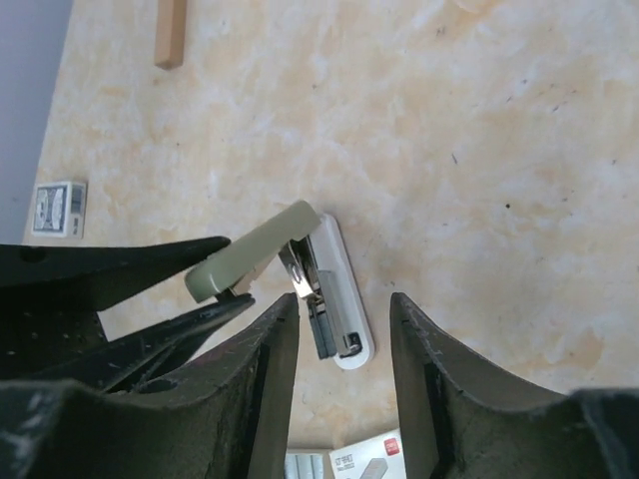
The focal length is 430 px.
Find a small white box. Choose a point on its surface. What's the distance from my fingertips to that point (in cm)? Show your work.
Where the fingertips would meet: at (344, 302), depth ≈ 14.9 cm
Small white box: at (60, 197), depth ≈ 49.4 cm
Ahead = object depth - fingertip depth = 49.4 - 14.9 = 34.5 cm
Right of the fingertips ≈ -33.7 cm
Down from the fingertips ≈ -7.3 cm
Straight-line distance = √(ahead² + right² + down²) = √(34.5² + (-33.7)² + (-7.3)²) = 48.8 cm
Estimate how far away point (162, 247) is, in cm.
19.6
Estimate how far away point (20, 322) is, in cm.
17.4
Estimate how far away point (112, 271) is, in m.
0.18
